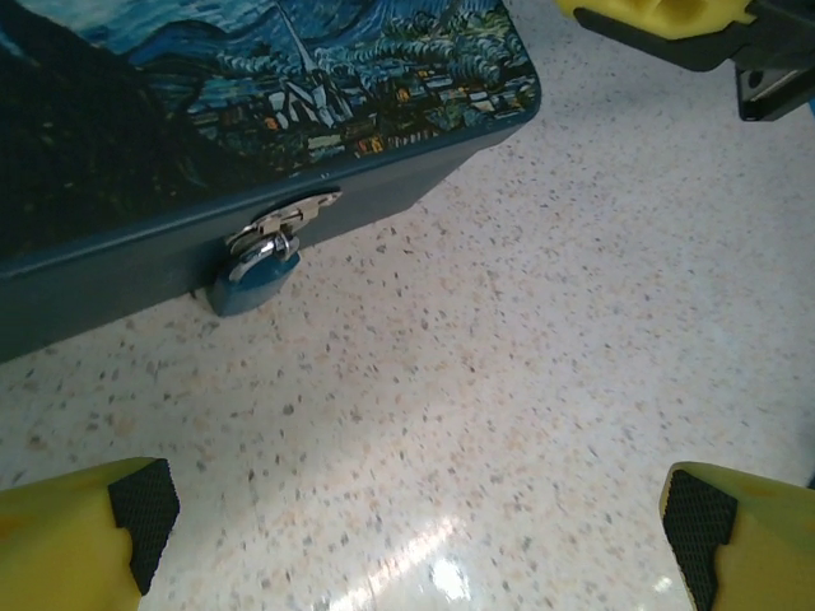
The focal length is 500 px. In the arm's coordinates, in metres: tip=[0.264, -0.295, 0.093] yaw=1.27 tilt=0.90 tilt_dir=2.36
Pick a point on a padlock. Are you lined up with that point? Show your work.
Padlock: at (261, 261)
Spot straight below the gripper: (289, 473)
Error right in the image: about -0.022 m
Error up in the image: about 0.057 m
Image right, in the arm's axes = (cos(yaw), sin(yaw)) = (cos(1.27), sin(1.27)) = (0.296, 0.955)
Image up, in the arm's axes = (-sin(yaw), cos(yaw)) = (-0.955, 0.296)
Move = error right * image right + error up * image up = -0.022 * (0.296, 0.955) + 0.057 * (-0.955, 0.296) = (-0.061, -0.004) m
Goal = tip + move = (0.264, -0.295) + (-0.061, -0.004) = (0.203, -0.299) m
Length of the move = sqrt((-0.061)^2 + (-0.004)^2) = 0.061 m
Lined up (within 0.02 m)? 0.061 >= 0.02, so no
